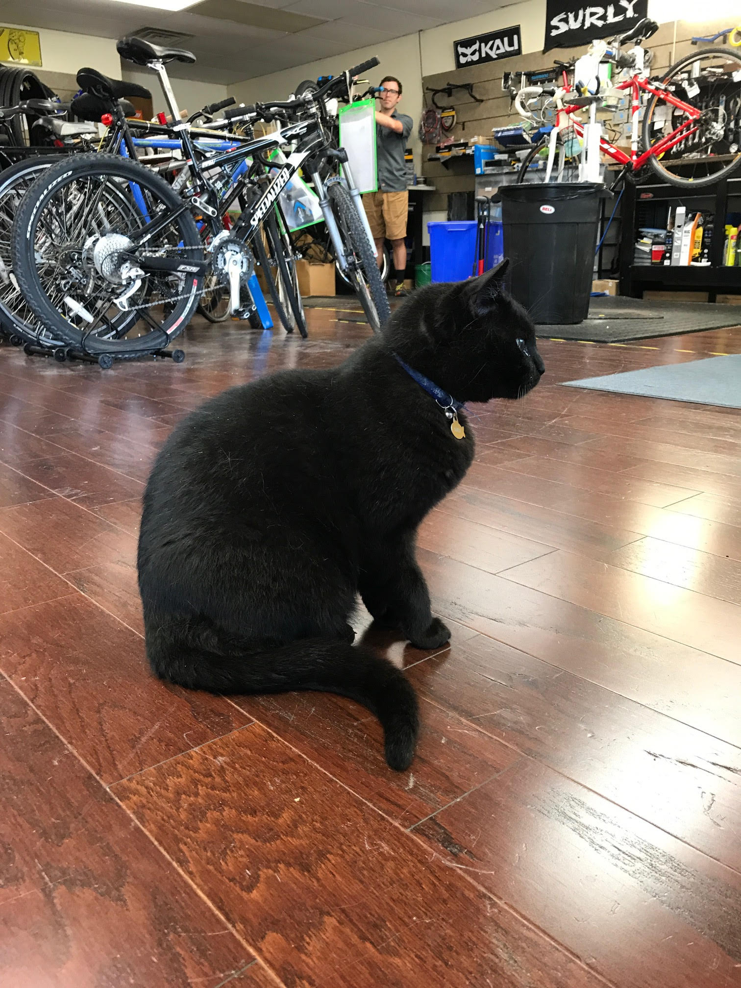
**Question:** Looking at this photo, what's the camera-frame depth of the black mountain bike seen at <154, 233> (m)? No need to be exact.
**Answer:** In camera coordinates, the black mountain bike seen at <154, 233> has a depth of 4.3 m.

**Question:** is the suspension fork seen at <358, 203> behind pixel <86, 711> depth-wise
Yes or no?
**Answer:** Yes

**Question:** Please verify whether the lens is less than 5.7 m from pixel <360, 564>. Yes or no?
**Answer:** Yes

